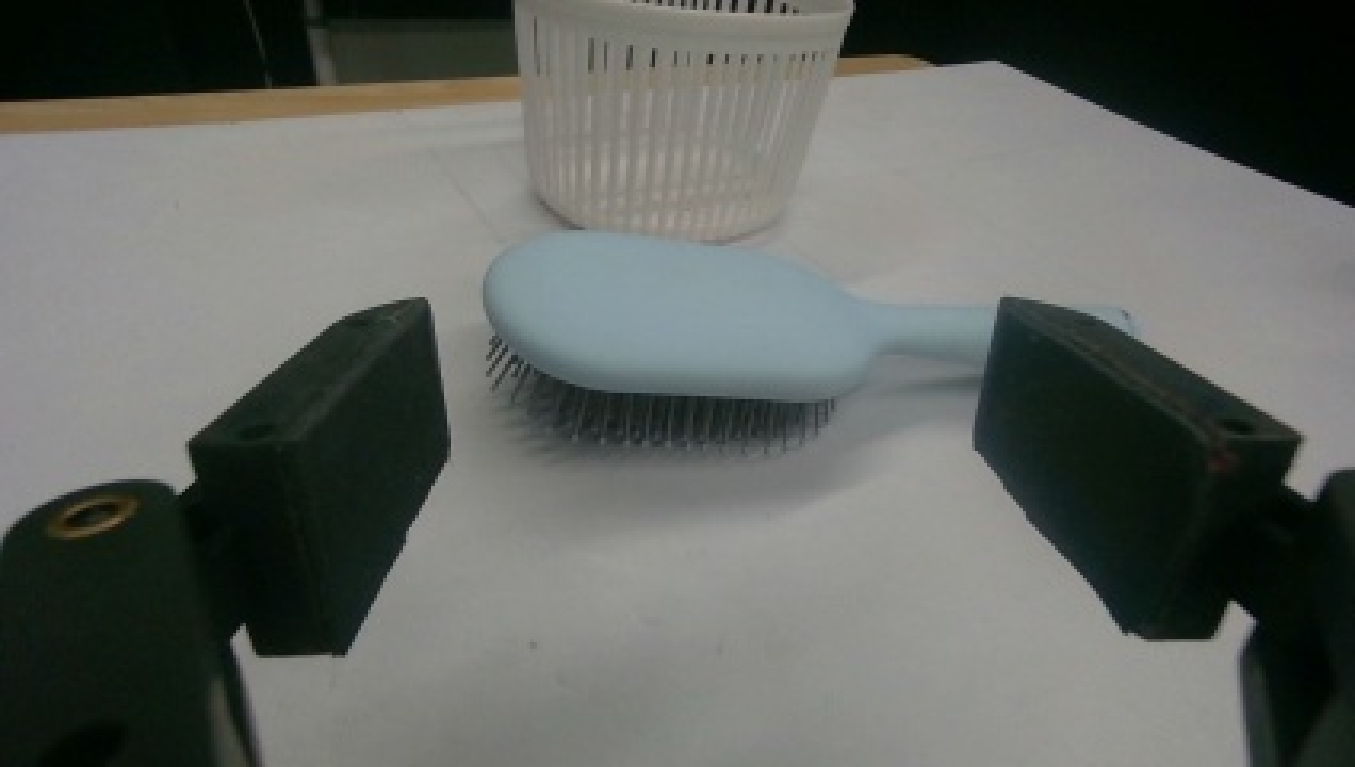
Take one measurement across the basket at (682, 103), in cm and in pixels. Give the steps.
Physical size ≈ 12.1 cm
Opposite edges: (525, 121), (813, 121)
Size in the image = 813 - 525 = 288 px
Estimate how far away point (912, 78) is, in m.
0.550
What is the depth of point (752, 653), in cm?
16.5
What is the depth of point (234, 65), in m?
1.398
